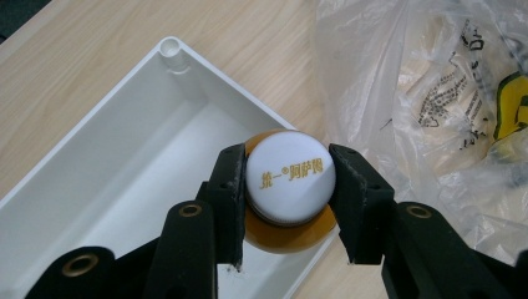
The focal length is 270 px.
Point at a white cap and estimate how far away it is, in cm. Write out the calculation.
Position in the image: (290, 171)
Edges: (291, 131), (291, 224)
Span in the image = 224 − 131 = 93 px
Actual span ≈ 3.2 cm
Depth = focal length × actual span / span in the image = 270 × 3.2 / 93 = 9.3 cm
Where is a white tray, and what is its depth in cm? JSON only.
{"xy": [127, 166], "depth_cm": 27.4}
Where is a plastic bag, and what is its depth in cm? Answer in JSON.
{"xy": [422, 60], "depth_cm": 28.8}
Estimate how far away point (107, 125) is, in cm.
22.5
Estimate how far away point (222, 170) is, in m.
0.085
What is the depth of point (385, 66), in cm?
21.6
